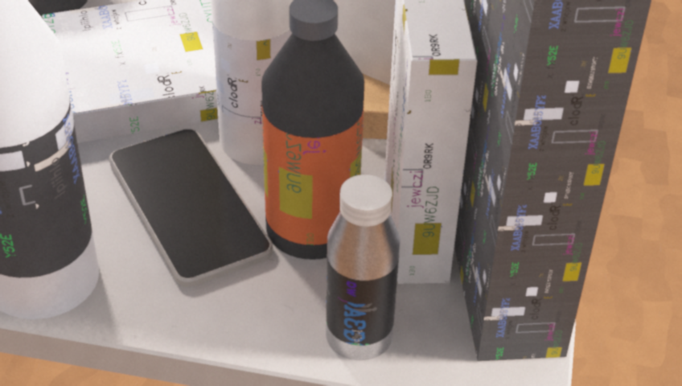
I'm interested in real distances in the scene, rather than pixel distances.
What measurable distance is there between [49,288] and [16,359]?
1230 mm

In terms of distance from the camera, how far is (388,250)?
710mm

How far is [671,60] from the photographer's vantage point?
2554 millimetres

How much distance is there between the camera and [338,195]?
797 millimetres

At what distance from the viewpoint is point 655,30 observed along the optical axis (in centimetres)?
263.4

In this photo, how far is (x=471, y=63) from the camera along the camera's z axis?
69.0 cm

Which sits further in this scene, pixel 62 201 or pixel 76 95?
pixel 76 95

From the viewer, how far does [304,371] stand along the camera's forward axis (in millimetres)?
761

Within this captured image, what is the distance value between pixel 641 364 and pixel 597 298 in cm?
15.0

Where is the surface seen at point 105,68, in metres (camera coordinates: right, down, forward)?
(-0.184, -0.097, 0.936)

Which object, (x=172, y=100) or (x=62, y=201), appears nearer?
(x=62, y=201)

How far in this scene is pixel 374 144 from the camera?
3.025ft

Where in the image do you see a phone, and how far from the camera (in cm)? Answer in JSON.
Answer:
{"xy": [190, 207], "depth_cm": 85.5}

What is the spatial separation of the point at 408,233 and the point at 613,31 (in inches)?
9.23

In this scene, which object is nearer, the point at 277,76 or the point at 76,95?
the point at 277,76

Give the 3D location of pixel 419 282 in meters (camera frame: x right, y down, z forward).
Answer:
(0.053, 0.061, 0.817)

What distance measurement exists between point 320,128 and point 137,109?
0.706ft

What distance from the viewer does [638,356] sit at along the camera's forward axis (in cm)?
196.7
